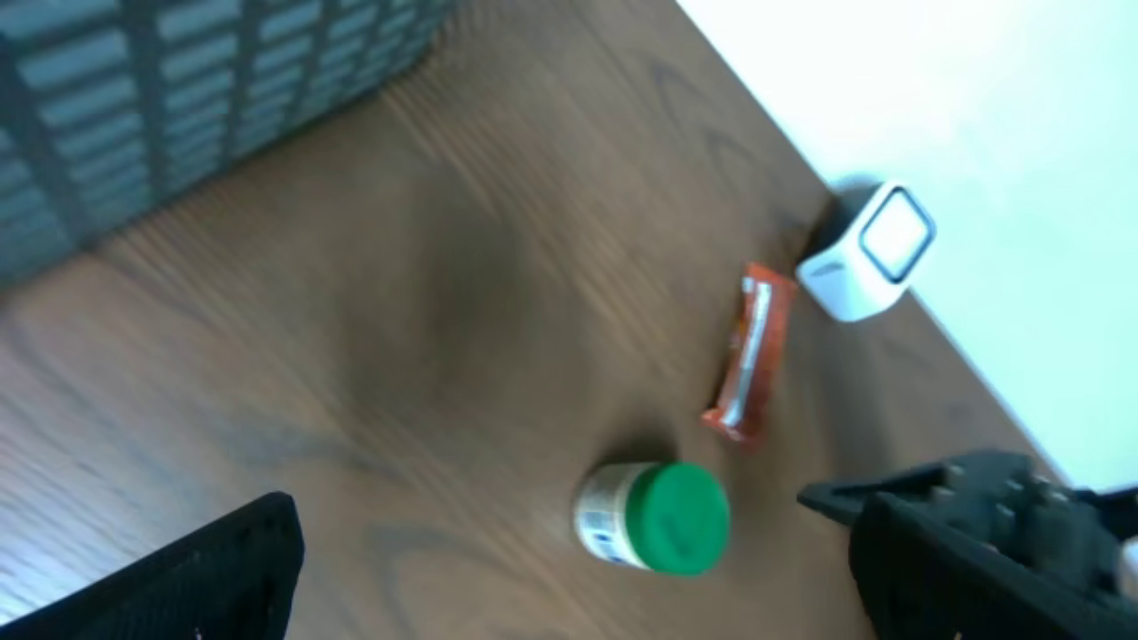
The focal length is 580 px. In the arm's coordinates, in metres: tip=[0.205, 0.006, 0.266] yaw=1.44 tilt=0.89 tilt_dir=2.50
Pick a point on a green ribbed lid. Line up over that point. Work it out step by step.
Green ribbed lid: pixel (678, 512)
Spot straight below the gripper: (316, 498)
Gap right in the picture: about 0.192 m
Gap up in the picture: about -0.007 m
Picture right, in the arm's axes = (cos(yaw), sin(yaw)) = (cos(1.44), sin(1.44)) = (0.130, 0.991)
Picture up, in the arm's axes = (-sin(yaw), cos(yaw)) = (-0.991, 0.130)
Move = gap right * picture right + gap up * picture up = 0.192 * (0.130, 0.991) + (-0.007) * (-0.991, 0.130) = (0.032, 0.189) m
Goal = tip + move = (0.205, 0.006) + (0.032, 0.189) = (0.237, 0.195) m
Length of the move = sqrt(0.032^2 + 0.189^2) = 0.192 m
Lined up before moving (within 0.02 m)? 0.192 >= 0.02, so no
